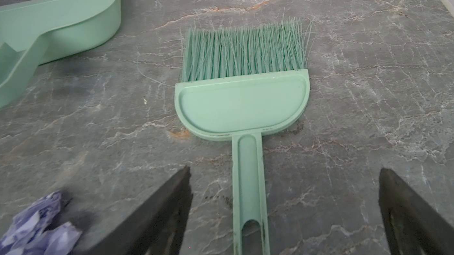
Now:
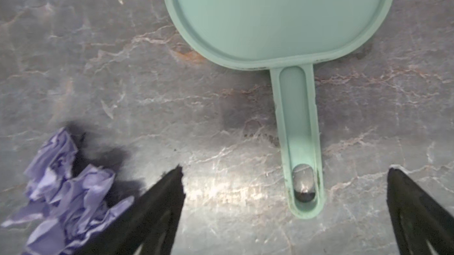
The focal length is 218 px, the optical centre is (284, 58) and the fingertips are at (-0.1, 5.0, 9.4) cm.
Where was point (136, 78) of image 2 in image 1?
[135, 150]
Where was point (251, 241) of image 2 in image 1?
out of view
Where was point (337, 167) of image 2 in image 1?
[283, 230]
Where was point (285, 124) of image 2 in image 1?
[238, 181]
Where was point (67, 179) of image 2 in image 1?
[41, 231]
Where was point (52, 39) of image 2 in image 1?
[89, 125]
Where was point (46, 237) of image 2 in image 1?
out of view
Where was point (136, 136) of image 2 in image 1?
[114, 200]
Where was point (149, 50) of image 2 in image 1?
[151, 131]
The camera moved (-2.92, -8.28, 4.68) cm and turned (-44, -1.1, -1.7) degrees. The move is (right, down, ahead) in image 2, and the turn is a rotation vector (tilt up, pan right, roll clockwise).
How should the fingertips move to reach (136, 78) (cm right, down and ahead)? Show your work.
In image 1: (135, 150)
Lens distortion: small
Corrected for the turn = (135, 150) rotated by (44, 1.1, 1.7) degrees = (142, -31)
Disparity in y = -31 - 78 = -109 px
Pixels from centre = -31 - 58 = -89 px
Depth = (focal length * move down - pixels from centre * move ahead) / disparity = (218 * (-8.28) - (-89) * 4.68) / (-109) = (-1805.04 - (-416.52)) / (-109) = -1388.52 / (-109) = 12.7 cm
Right of the camera = (x - centre x) * depth / focal length = (136 - 284) * 12.7 / 218 = -8.6 cm
Down from the camera = (y - centre y) * depth / focal length = (78 - 58) * 12.7 / 218 = 1.2 cm
From the fingertips = (right, down, depth) - fingertips = (-8.6, 1.2, 12.7) - (-0.1, 5.0, 9.4) = (-8.5, -3.8, 3.3) cm
Is that point where the fingertips would close? no
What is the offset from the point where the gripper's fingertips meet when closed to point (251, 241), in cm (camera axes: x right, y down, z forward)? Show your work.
In image 1: out of view, so can't triangulate
Depth by eye: about 12.8 cm
Right of the camera: about -2.0 cm
Down from the camera: about 10.1 cm
From the fingertips = (right, down, depth) - fingertips = (-2.0, 10.1, 12.8) - (-0.1, 5.0, 9.4) = (-1.9, 5.1, 3.4) cm
Is that point where the fingertips would close? no
